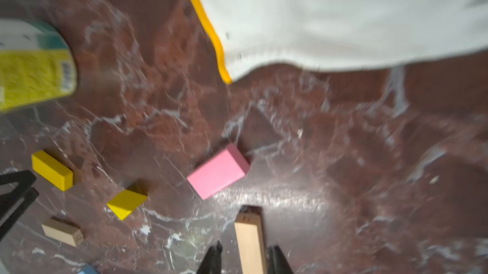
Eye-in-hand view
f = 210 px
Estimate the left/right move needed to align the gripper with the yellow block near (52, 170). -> 10.7 in to the left.
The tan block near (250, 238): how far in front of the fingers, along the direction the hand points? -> 3.6 in.
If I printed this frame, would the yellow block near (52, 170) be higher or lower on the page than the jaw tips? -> Higher.
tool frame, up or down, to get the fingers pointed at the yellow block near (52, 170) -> Down.
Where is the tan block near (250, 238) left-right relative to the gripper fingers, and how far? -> 0.2 in to the right.
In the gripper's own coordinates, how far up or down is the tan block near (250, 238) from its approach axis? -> 4.1 in down.
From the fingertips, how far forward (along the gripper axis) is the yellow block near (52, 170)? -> 7.2 in.
